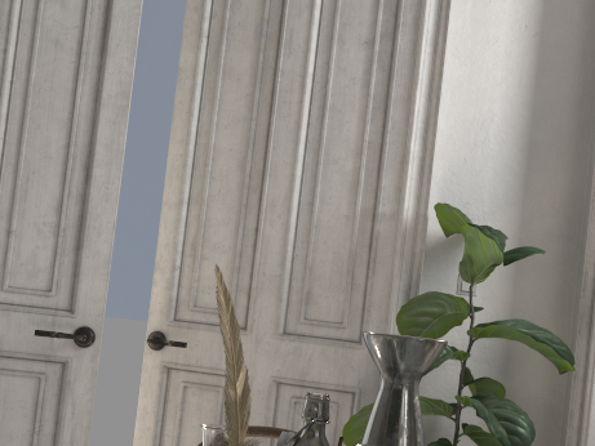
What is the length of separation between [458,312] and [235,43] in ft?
5.01

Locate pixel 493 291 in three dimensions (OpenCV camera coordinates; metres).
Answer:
(0.76, 0.27, 4.40)

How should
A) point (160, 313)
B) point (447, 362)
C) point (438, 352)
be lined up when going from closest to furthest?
point (438, 352), point (447, 362), point (160, 313)

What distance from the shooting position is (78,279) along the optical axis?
439 centimetres

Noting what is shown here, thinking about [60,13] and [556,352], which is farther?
[60,13]

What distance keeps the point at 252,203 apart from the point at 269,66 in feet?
1.85

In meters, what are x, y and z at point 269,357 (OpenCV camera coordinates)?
(-0.11, 0.54, 4.56)

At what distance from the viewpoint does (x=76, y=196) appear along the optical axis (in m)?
4.43

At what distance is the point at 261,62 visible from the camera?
15.5 feet

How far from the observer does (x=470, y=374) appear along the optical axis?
13.4ft

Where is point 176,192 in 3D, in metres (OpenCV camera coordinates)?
(-0.50, -0.12, 4.80)

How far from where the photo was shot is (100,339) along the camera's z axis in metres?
4.38

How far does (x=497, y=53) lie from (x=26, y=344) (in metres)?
2.12

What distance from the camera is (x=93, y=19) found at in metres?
4.48

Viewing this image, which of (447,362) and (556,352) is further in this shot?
(447,362)

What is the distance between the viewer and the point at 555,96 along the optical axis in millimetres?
4453

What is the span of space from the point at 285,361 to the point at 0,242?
3.87ft

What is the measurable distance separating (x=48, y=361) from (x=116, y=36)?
49.8 inches

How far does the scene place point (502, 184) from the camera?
4.43 metres

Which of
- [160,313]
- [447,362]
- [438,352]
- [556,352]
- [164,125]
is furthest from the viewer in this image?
[164,125]

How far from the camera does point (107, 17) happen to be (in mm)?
4483

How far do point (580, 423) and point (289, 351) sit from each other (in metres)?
1.17

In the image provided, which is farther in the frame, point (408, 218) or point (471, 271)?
point (408, 218)
